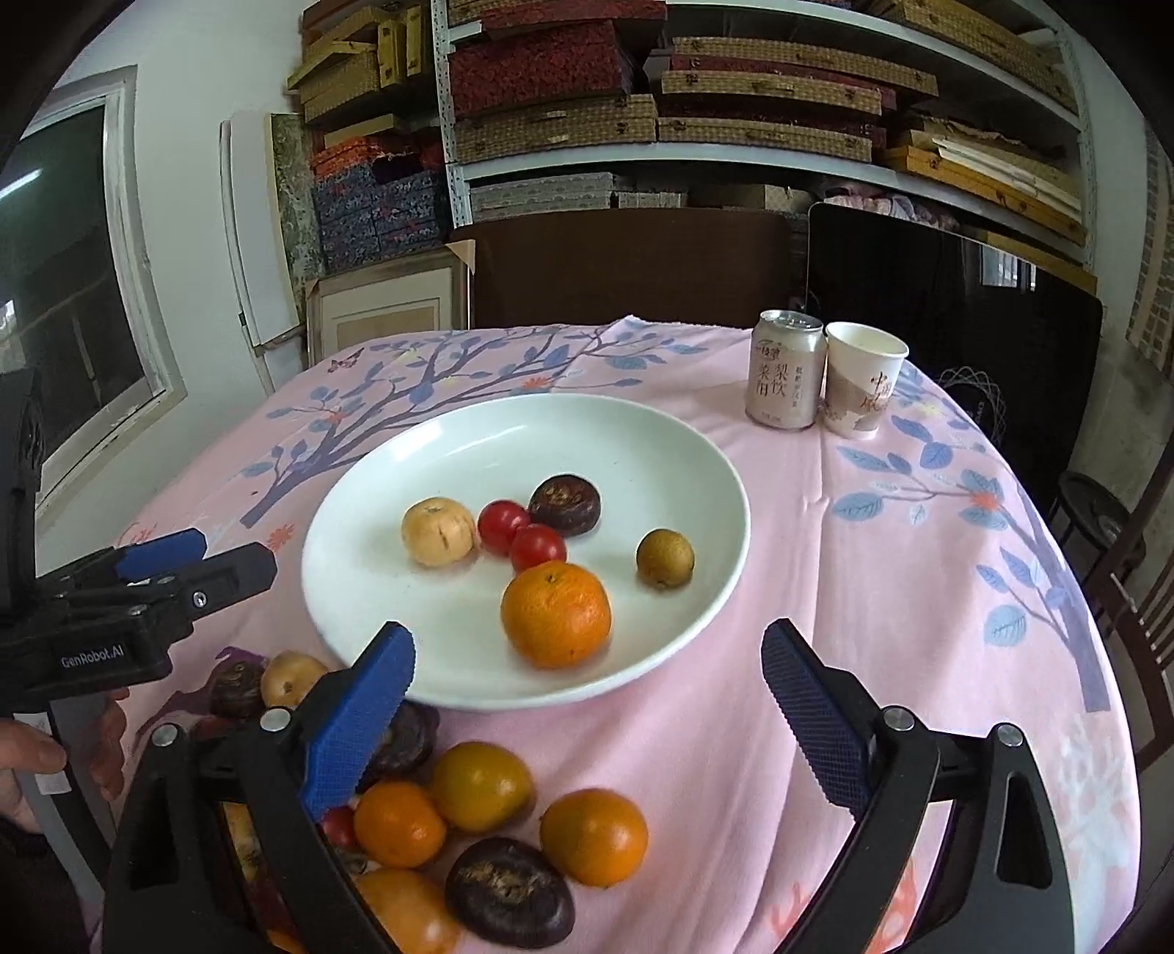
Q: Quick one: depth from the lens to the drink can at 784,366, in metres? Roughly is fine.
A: Close to 0.32 m.
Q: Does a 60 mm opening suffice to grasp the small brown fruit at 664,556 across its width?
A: yes
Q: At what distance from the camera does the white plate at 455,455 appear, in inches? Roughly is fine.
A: 13 in or so.
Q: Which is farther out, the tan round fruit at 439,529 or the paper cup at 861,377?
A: The paper cup is further away.
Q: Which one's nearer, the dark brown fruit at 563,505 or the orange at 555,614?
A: Pretty sure it's the orange.
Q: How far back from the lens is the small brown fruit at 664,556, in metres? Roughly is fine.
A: Maybe 0.22 m.
